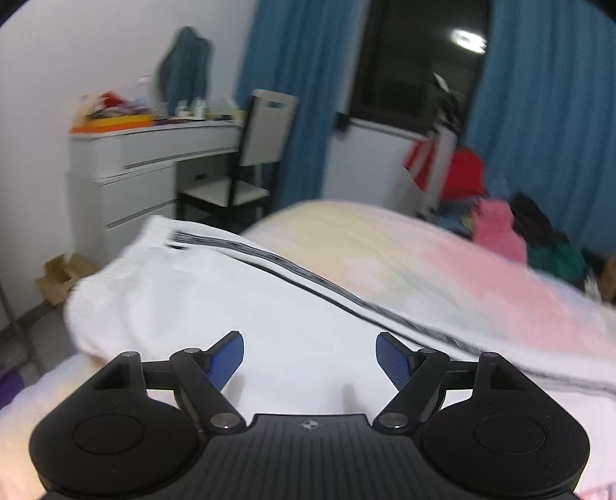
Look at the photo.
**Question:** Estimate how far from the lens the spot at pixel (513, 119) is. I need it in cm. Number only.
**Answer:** 116.1

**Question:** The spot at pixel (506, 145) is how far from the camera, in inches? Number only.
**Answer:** 49.2

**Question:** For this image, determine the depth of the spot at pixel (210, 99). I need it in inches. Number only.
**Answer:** 59.6

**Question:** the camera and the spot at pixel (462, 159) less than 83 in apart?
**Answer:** yes

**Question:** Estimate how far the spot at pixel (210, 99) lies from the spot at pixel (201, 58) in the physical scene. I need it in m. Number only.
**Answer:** 0.314

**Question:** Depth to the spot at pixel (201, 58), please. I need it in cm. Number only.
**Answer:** 122.9

